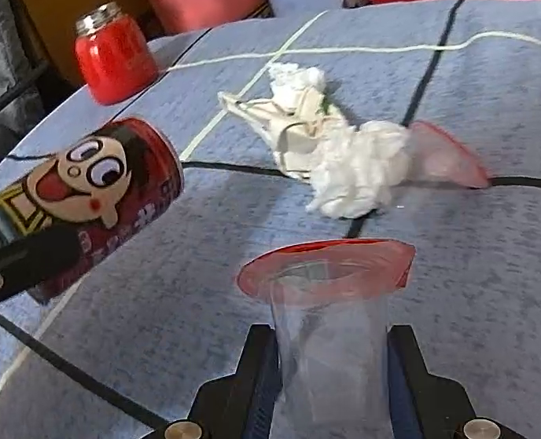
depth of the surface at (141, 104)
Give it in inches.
About 18.6 inches.

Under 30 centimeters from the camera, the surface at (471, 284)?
Yep.

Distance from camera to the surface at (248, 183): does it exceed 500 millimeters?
Nope.

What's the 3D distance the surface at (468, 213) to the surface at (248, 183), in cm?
About 13.7 centimeters.

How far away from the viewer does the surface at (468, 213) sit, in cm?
About 21.4 centimeters.

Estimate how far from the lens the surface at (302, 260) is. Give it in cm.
About 11.9 centimeters.

